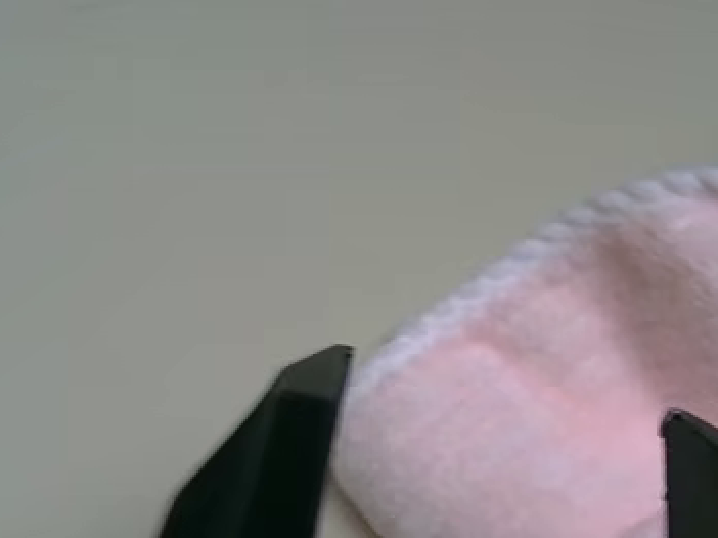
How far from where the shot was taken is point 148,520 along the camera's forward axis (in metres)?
0.250

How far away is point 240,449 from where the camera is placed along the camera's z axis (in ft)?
0.297

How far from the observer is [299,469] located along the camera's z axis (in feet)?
0.291

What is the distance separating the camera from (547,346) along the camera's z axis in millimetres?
253

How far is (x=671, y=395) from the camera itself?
0.246 metres

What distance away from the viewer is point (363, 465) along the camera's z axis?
0.759ft

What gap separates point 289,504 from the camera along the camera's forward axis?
3.34 inches

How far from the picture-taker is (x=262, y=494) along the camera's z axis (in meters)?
0.085

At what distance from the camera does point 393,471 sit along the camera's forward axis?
9.03 inches
